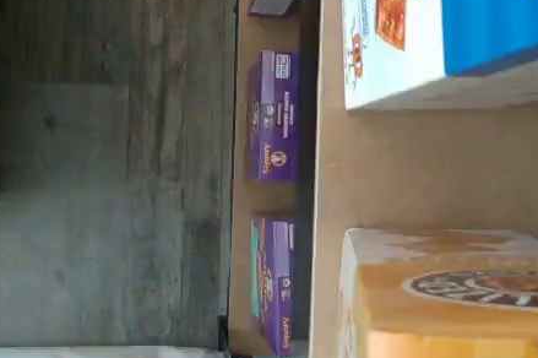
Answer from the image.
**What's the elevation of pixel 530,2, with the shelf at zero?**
About 0.19 meters

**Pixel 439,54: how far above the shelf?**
About 0.13 meters

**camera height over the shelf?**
About 0.32 meters

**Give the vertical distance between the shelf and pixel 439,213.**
About 0.00 meters

